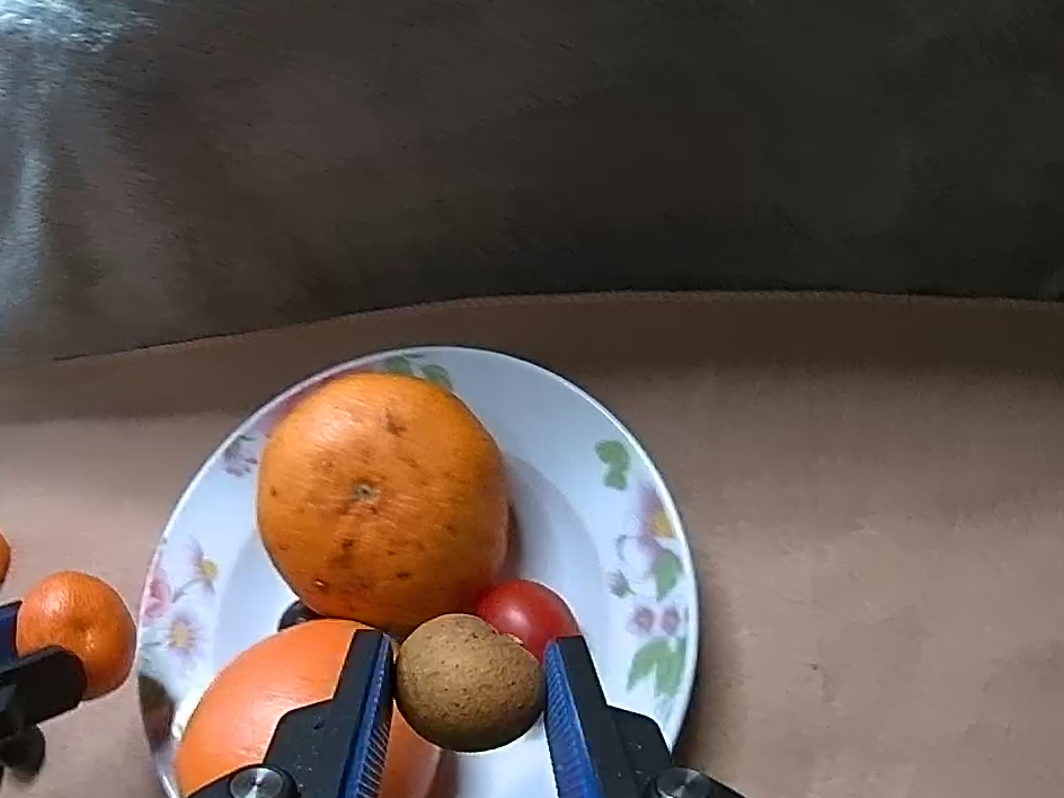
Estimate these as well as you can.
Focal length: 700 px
**Question:** The small brown fruit seen at 470,690 — how wide is it in reality?
**Answer:** approximately 1.0 in

**Question:** how far away is the red tomato from the camera in this shot
**Answer:** approximately 7.1 in

**Question:** Could you check which is nearer to the camera, the white floral plate or the small brown fruit seen at 470,690?
**Answer:** the small brown fruit

